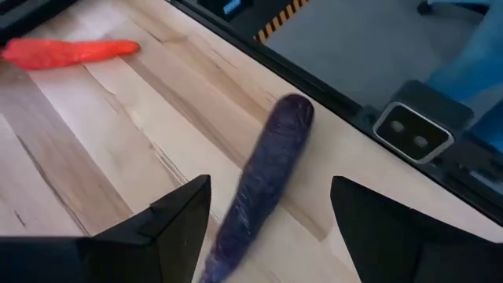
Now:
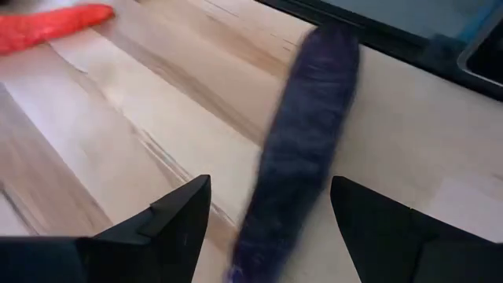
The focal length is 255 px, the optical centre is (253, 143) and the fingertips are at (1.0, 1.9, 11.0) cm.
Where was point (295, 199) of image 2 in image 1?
[258, 210]
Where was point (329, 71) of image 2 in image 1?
[289, 129]
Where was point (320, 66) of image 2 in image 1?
[284, 125]
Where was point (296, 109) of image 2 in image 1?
[265, 151]
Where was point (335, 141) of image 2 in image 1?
[286, 175]
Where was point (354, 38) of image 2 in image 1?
[308, 108]
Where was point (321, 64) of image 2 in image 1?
[285, 123]
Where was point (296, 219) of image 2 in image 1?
[257, 226]
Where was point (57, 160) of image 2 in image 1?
[90, 161]
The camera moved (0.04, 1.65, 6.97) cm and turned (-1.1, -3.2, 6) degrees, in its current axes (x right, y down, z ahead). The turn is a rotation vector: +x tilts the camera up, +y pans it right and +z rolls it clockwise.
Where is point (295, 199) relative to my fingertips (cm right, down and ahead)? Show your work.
In image 1: (258, 210)
Lens distortion: small
With the camera's turn undone = (258, 210) rotated by (1.1, 3.2, -6) degrees = (279, 203)
Parallax in x = 279 - 295 = -16 px
Pixels from centre = 279 - 253 = 26 px
Depth = (focal length * move right - pixels from centre * move ahead) / parallax = (255 * 0.04 - 26 * 6.97) / (-16) = (10.2 - 181.22) / (-16) = -171.02 / (-16) = 10.7 cm
Right of the camera = (x - centre x) * depth / focal length = (295 - 253) * 10.7 / 255 = 1.8 cm
Down from the camera = (y - centre y) * depth / focal length = (199 - 143) * 10.7 / 255 = 2.3 cm
From the fingertips = (right, down, depth) - fingertips = (1.8, 2.3, 10.7) - (1.0, 1.9, 11.0) = (0.8, 0.4, -0.3) cm
Is that point where the fingertips would close? yes
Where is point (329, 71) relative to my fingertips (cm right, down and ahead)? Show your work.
In image 1: (289, 129)
Lens distortion: small
With the camera's turn undone = (289, 129) rotated by (1.1, 3.2, -6) degrees = (302, 119)
Parallax in y = 119 - 71 = 48 px
Pixels from centre = 119 - 143 = -24 px
Depth = (focal length * move down - pixels from centre * move ahead) / parallax = (255 * 1.65 - (-24) * 6.97) / 48 = (420.75 - (-167.28)) / 48 = 588.03 / 48 = 12.3 cm
Right of the camera = (x - centre x) * depth / focal length = (329 - 253) * 12.3 / 255 = 3.7 cm
Down from the camera = (y - centre y) * depth / focal length = (71 - 143) * 12.3 / 255 = -3.5 cm
From the fingertips = (right, down, depth) - fingertips = (3.7, -3.5, 12.3) - (1.0, 1.9, 11.0) = (2.7, -5.4, 1.3) cm
Is that point where the fingertips would close? no
